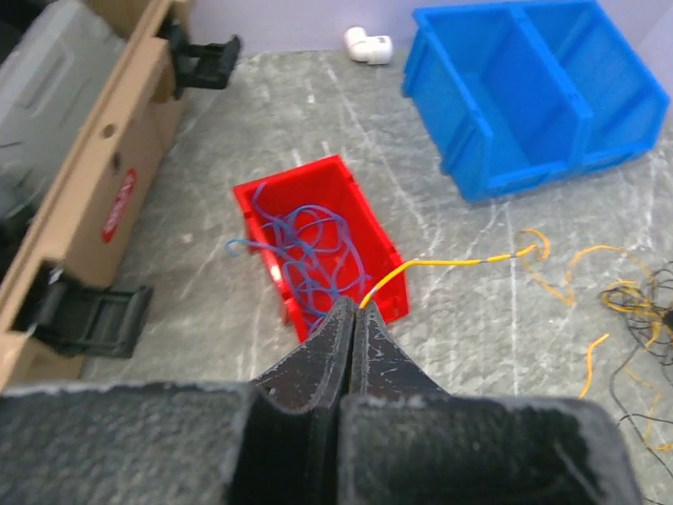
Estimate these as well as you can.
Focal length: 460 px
Along the camera's viewing axis, point (459, 253) is 54.8 centimetres out.
Between point (160, 347) and point (123, 341), the one lying at greater depth is point (160, 347).
The camera is separated from point (74, 374) by 41.2 centimetres.
Measured from the camera, the closer of point (154, 64) and point (204, 216) is point (154, 64).
Looking through the camera, point (407, 349) is about 48.7 centimetres away.
